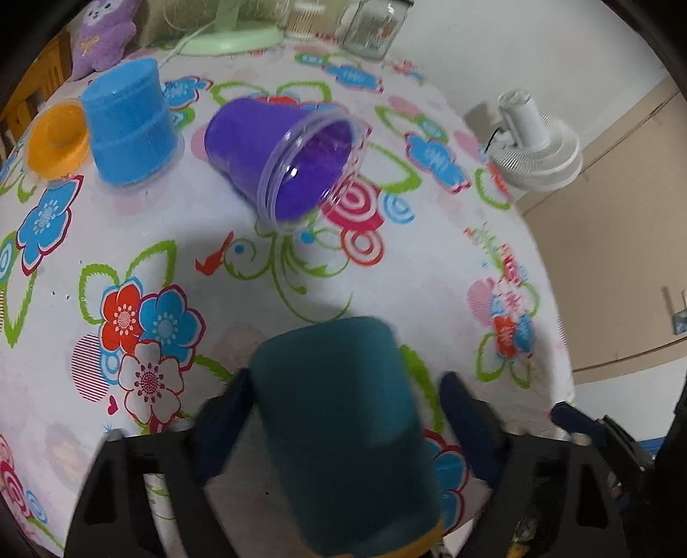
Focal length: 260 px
Query: Depth of the purple cup seen at (284, 159) from the viewer? Use cm.
Result: Roughly 9.6 cm.
Query: What depth does the camera see the surface at (481, 315) at? Use cm.
Result: Somewhere near 18.6 cm.
Query: How far is the surface at (181, 373) from where the picture was taken? Use cm.
Result: It's 11.3 cm away.
Query: Which is nearer in depth, the surface at (450, 92) or the surface at (326, 450)?
Result: That's the surface at (326, 450).
Query: How far is the purple cup seen at (284, 159) located from the surface at (219, 364)? Use cm.
Result: Close to 10.2 cm.
Query: Depth to the surface at (456, 141), please. Use cm.
Result: It's about 27.1 cm away.
